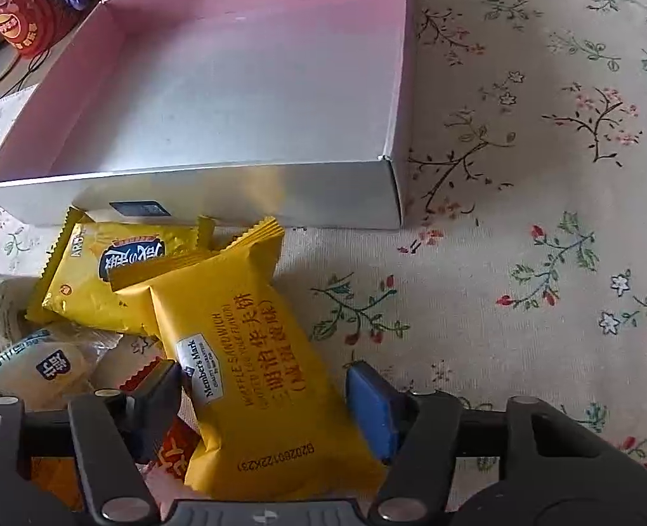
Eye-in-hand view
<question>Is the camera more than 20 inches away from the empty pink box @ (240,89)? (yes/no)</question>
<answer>No.</answer>
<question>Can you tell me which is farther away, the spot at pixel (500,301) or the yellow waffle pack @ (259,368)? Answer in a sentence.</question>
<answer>That's the spot at pixel (500,301).</answer>
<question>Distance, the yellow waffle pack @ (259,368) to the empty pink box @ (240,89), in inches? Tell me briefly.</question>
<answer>Best guess: 7.4 inches.</answer>
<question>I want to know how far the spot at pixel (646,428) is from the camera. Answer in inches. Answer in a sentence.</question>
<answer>Its depth is about 5.3 inches.</answer>
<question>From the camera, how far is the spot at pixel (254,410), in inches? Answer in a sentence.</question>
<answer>I'd say 5.5 inches.</answer>
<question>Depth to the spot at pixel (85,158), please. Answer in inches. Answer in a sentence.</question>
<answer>The depth is 11.1 inches.</answer>
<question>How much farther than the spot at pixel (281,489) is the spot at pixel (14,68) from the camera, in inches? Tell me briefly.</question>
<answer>Around 40.3 inches, I think.</answer>
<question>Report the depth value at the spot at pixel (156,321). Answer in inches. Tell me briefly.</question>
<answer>Maybe 6.3 inches.</answer>
